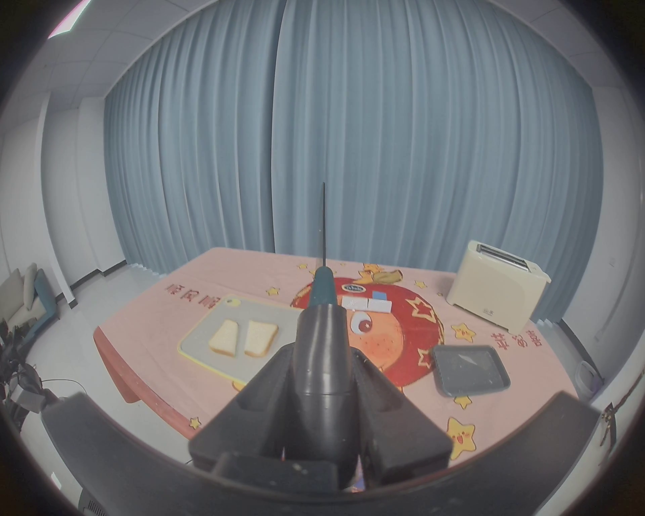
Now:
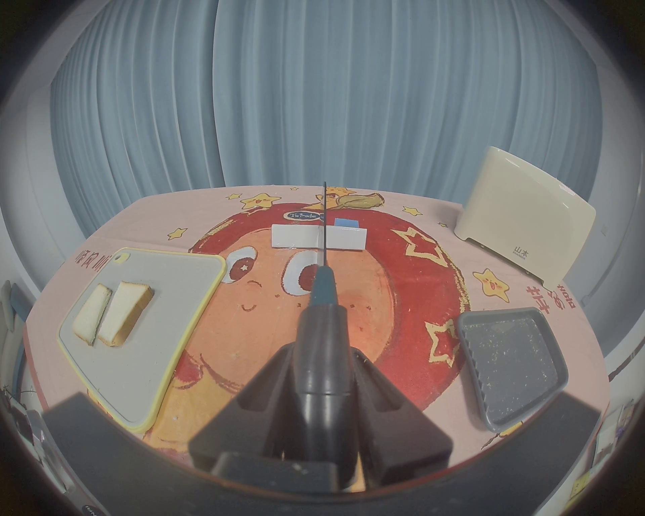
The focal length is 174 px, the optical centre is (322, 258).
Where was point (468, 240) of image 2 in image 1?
[454, 305]
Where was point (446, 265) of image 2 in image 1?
[435, 321]
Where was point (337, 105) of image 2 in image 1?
[369, 186]
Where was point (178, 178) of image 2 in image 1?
[232, 228]
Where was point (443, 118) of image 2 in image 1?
[453, 192]
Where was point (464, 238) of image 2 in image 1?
[452, 303]
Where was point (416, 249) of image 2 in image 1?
[419, 312]
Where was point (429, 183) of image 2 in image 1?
[442, 246]
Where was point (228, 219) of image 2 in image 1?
[307, 286]
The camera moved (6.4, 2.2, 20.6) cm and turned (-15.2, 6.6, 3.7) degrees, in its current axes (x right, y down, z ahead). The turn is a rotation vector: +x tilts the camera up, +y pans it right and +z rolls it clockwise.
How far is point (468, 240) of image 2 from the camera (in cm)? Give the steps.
Match in image 1: (454, 305)
Lens distortion: too large to triangulate
Depth by eye: about 25.1 cm
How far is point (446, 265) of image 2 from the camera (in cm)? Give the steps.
Match in image 1: (435, 321)
Lens distortion: too large to triangulate
Depth by eye: about 20.0 cm
